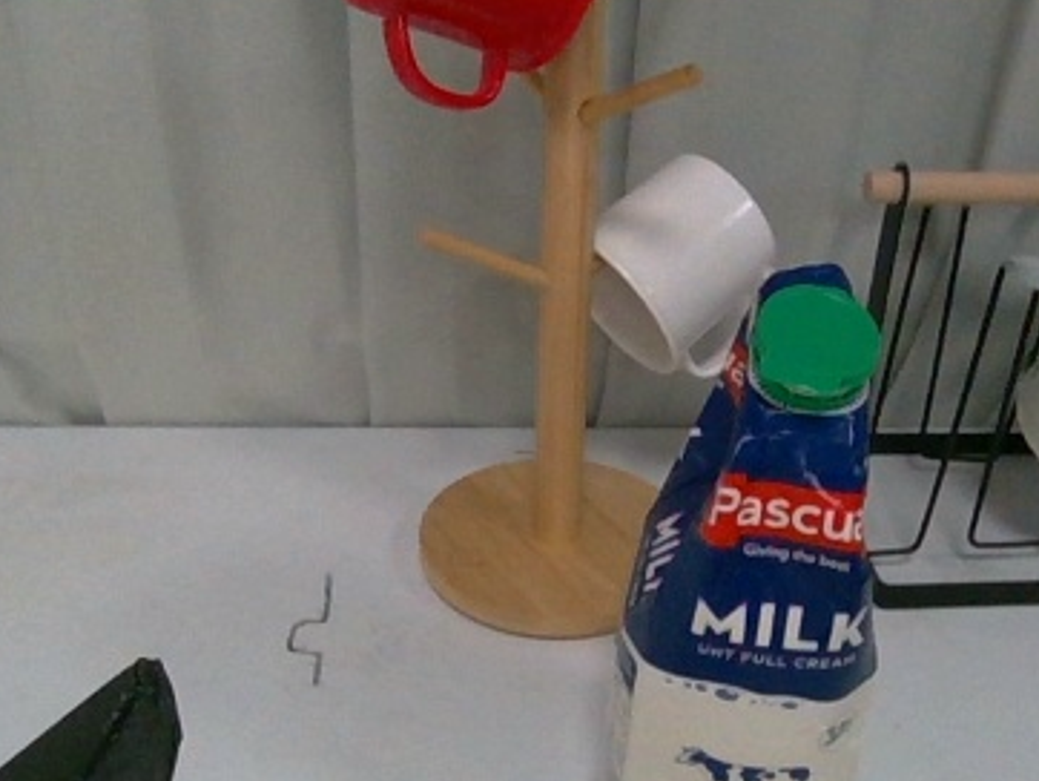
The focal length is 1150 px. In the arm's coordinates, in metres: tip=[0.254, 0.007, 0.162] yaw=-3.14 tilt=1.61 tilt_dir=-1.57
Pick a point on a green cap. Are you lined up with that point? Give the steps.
Green cap: pixel (816, 343)
Spot straight below the gripper: below the picture
Offset right in the picture ≈ 0.064 m
Offset up in the picture ≈ 0.174 m
Picture right, in the arm's axes = (cos(yaw), sin(yaw)) = (cos(-3.14), sin(-3.14)) = (-1.000, -0.002)
Picture up, in the arm's axes = (-sin(yaw), cos(yaw)) = (0.002, -1.000)
Move = offset right × picture right + offset up × picture up = 0.064 × (-1.000, -0.002) + 0.174 × (0.002, -1.000) = (-0.064, -0.174) m
New position = tip + move = (0.254, 0.007) + (-0.064, -0.174) = (0.190, -0.167) m
Distance to move = √((-0.064)² + (-0.174)²) = 0.185 m
Lined up (within 0.02 m)? 0.185 ≥ 0.02, so no
